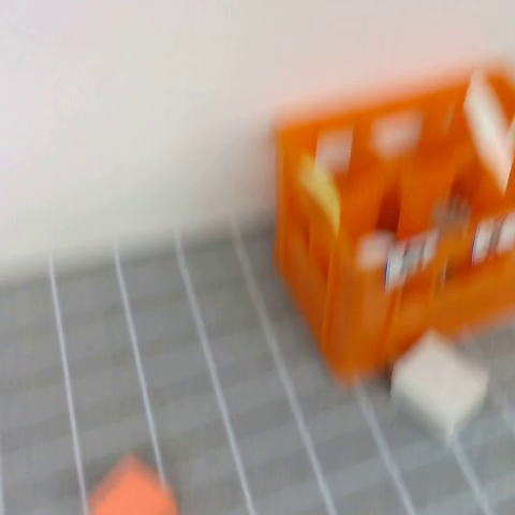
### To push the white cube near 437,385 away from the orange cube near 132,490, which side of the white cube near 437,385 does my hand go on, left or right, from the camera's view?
left

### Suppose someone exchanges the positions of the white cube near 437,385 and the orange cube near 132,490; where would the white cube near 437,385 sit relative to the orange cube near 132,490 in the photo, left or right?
left

